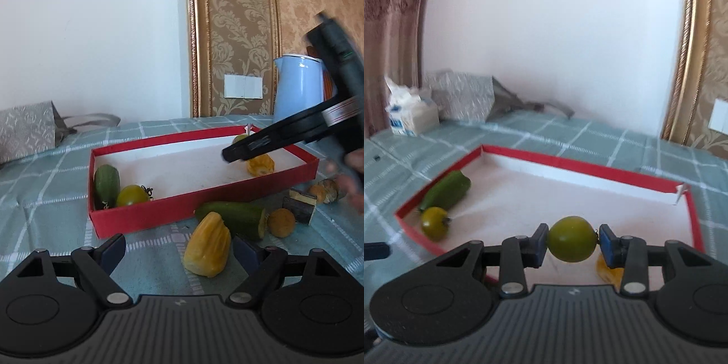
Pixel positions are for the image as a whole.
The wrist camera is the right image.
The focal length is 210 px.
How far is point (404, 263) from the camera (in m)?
0.154
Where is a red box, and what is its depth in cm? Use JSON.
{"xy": [696, 221], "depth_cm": 20.2}
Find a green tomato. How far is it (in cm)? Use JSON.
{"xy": [572, 238], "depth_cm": 12.1}
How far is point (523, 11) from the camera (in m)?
0.574
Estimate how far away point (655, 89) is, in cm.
58.5
